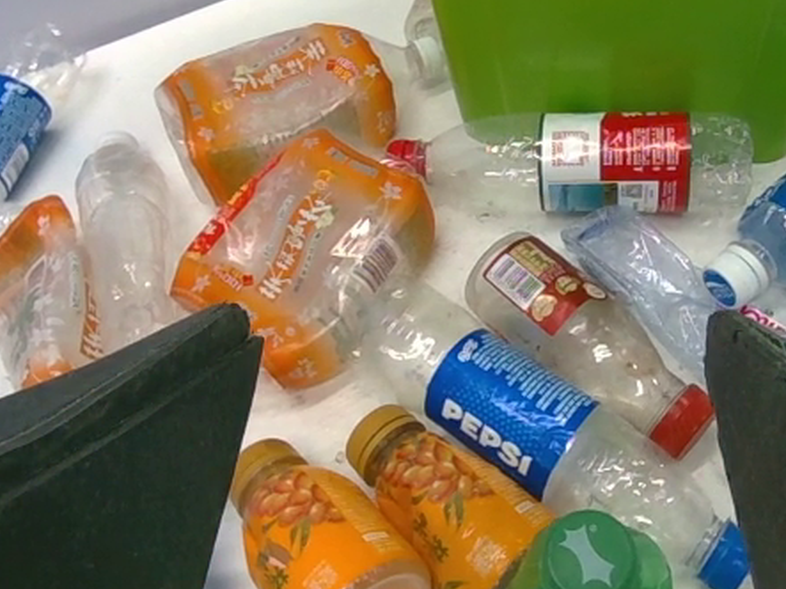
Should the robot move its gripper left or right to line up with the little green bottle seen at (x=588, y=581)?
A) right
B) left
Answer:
A) right
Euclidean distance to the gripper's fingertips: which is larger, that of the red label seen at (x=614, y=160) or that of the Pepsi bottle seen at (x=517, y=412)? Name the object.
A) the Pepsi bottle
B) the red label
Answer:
B) the red label
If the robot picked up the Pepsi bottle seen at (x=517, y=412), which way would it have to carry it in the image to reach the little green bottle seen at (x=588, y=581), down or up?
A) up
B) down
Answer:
B) down
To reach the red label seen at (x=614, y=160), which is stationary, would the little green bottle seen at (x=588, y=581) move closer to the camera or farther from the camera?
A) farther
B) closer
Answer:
A) farther
